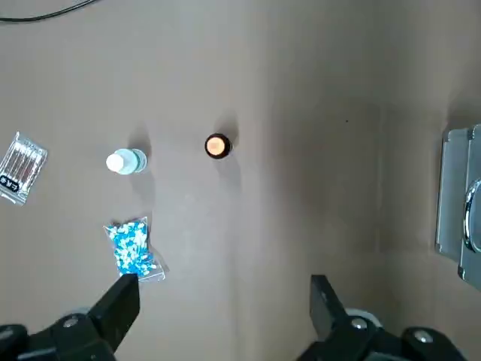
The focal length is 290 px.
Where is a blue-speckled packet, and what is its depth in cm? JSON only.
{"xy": [129, 236], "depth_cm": 58.4}
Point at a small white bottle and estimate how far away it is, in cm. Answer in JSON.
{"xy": [125, 162], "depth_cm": 49.5}
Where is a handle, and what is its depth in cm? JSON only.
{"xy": [470, 242], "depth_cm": 43.3}
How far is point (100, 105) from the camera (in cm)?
56.5
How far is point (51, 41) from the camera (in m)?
0.552
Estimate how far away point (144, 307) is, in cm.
61.1
